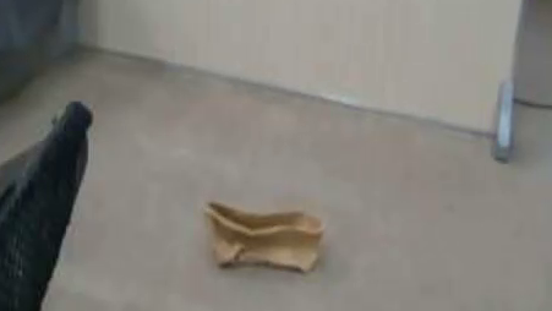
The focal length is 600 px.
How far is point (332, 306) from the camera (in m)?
0.932
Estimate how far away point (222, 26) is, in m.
1.660
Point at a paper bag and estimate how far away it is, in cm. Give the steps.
Location: (266, 238)
Edge pixels: (209, 232), (321, 245)
Apparent size = √((321 − 209)² + (245 − 232)²) = 113 px
Real size ≈ 18.5 cm
Distance = focal length × real size / apparent size = 600 × 18.5 / 113 = 98.2 cm
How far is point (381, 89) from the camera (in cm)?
161.7
